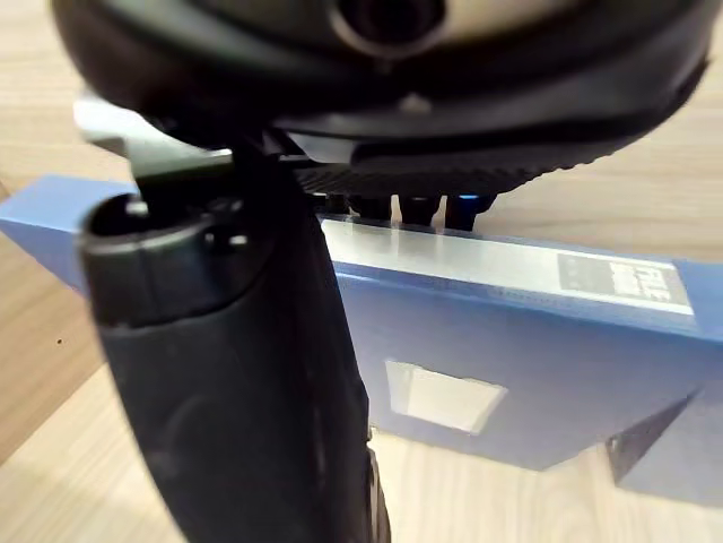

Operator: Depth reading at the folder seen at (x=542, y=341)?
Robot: 120 millimeters
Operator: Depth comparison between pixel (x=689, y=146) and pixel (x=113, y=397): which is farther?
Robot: pixel (x=113, y=397)
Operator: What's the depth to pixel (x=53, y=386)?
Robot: 309 millimeters
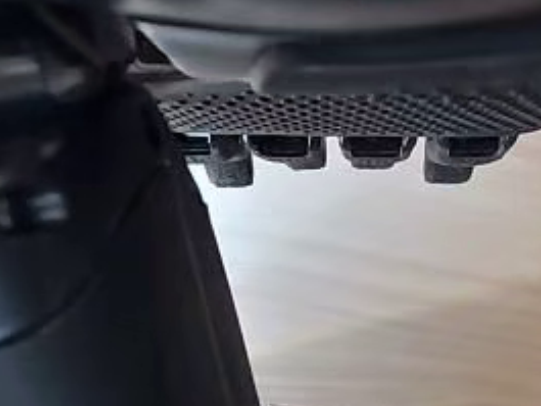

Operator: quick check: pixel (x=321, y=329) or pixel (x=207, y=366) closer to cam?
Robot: pixel (x=207, y=366)
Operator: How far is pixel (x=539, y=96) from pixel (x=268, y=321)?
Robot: 237 millimeters
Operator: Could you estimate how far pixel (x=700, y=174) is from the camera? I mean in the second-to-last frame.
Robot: 146 millimeters
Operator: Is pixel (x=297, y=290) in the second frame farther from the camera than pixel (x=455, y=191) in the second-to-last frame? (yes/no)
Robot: yes
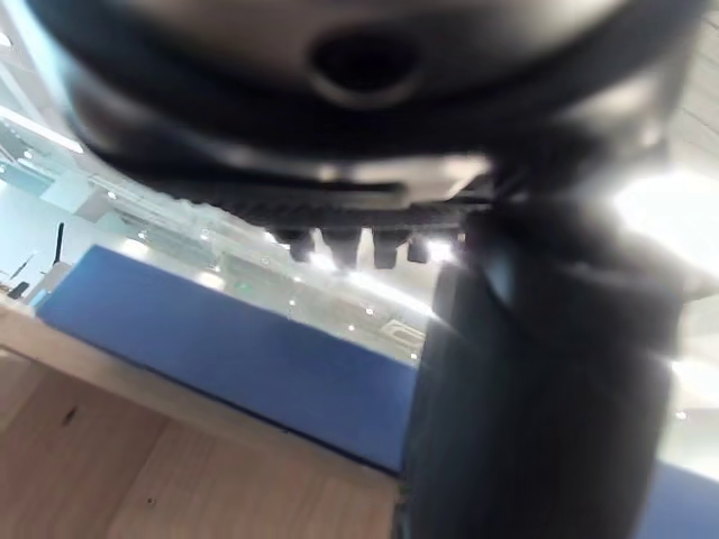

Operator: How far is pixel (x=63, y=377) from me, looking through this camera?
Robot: 158 millimeters
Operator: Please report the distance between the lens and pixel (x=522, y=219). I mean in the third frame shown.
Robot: 56 millimeters
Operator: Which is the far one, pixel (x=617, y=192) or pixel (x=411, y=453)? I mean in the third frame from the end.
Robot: pixel (x=411, y=453)
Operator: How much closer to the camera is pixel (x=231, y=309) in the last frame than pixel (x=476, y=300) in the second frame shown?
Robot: 157 millimeters
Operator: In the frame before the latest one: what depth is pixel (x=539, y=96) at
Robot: 71 millimeters
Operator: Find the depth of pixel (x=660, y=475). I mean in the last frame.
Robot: 121 millimeters
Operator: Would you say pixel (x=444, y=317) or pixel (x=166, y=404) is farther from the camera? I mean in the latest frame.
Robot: pixel (x=166, y=404)
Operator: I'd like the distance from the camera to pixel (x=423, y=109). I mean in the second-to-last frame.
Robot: 84 millimeters
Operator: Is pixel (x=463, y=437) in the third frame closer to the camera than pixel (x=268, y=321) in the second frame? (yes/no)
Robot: yes
